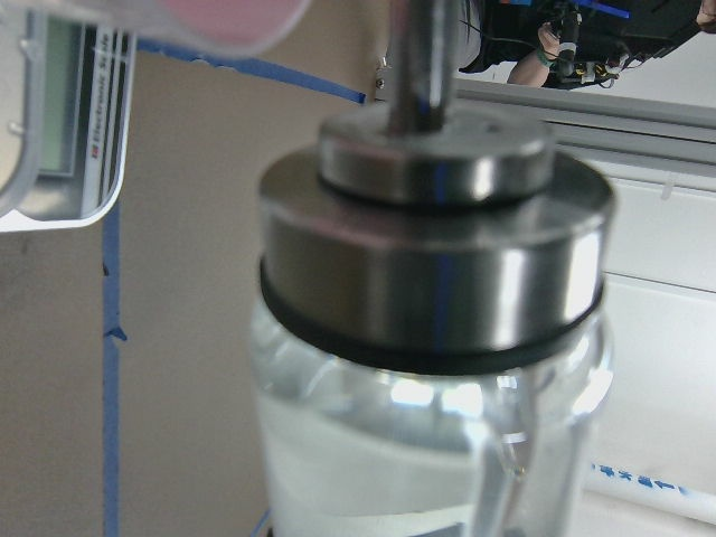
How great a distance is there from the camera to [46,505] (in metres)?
0.216

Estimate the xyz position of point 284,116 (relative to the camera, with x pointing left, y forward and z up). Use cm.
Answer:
(5.2, 36.0, 10.4)

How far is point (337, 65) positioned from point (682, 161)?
1.093 ft

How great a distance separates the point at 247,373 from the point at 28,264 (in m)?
0.222

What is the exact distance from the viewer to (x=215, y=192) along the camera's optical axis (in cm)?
29.5

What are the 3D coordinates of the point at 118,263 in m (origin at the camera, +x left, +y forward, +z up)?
(0.107, 0.229, 0.001)

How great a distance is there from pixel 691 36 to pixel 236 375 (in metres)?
1.104

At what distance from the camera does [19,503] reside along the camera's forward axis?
0.202 metres

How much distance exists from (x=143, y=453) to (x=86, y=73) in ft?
0.653

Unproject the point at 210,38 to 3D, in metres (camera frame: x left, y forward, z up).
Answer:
(0.018, 0.063, 0.028)

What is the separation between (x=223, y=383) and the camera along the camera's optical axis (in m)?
0.353

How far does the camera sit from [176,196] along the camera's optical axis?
260 millimetres

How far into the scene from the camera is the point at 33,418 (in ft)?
0.657

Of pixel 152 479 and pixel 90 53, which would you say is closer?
pixel 90 53

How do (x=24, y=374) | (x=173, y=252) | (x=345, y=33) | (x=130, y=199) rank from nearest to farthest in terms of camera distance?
(x=24, y=374), (x=130, y=199), (x=173, y=252), (x=345, y=33)

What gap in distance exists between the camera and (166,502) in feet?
1.019

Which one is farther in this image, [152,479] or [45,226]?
[152,479]

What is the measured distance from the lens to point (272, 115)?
34.3cm

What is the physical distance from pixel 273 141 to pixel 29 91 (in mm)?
222

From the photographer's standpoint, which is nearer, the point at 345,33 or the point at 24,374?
the point at 24,374

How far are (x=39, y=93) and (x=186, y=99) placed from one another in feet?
0.395

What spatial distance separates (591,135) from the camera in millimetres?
497

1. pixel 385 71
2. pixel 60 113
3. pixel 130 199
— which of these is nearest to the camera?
pixel 60 113
